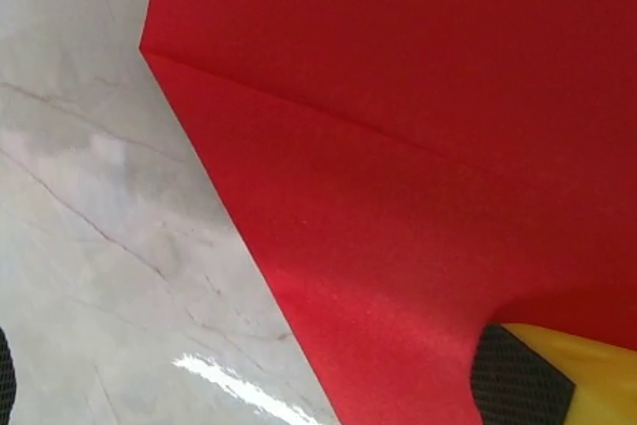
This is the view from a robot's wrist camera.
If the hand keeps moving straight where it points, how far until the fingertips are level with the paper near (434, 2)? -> Roughly 0.014 meters
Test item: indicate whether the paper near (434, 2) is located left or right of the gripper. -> Right
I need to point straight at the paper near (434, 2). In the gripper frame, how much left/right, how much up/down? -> Right by 0.027 meters, then up by 0.053 meters
